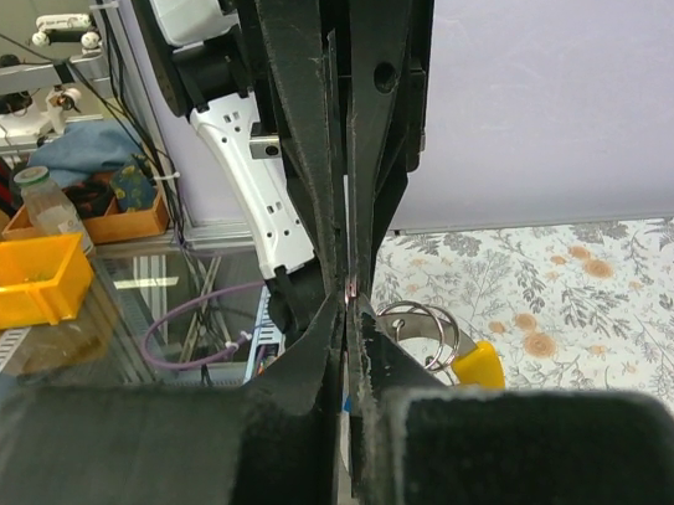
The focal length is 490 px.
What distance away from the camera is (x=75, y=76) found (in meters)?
0.687

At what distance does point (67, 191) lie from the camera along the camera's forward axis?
85.3 cm

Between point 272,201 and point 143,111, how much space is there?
1.148ft

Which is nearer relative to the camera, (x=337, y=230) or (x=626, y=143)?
(x=337, y=230)

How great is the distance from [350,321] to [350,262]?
0.050 meters

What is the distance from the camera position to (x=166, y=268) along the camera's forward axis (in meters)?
0.795

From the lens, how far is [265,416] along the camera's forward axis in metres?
0.035

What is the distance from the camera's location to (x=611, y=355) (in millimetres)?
572

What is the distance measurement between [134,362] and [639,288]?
68.7cm

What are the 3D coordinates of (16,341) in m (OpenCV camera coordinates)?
(-0.452, 0.126, 0.694)

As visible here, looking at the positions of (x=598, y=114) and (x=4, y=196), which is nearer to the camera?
(x=598, y=114)

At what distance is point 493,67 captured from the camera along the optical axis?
69.2 centimetres

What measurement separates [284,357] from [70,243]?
0.755m

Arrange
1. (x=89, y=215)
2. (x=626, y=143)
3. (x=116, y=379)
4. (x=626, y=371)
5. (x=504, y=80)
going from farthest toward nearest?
(x=89, y=215)
(x=626, y=143)
(x=504, y=80)
(x=116, y=379)
(x=626, y=371)

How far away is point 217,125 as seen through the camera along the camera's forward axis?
1.629 feet

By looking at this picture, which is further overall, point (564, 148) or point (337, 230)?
point (564, 148)

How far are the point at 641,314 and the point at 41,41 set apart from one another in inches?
74.28

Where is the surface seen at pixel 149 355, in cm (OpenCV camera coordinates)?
(-24.6, 13.6, 64.7)

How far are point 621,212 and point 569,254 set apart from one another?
213mm

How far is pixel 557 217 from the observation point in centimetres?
85.1

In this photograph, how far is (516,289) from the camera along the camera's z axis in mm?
674

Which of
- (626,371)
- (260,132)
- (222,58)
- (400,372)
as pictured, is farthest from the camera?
(626,371)

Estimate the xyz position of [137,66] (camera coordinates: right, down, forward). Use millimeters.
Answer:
(-286, -267, 694)
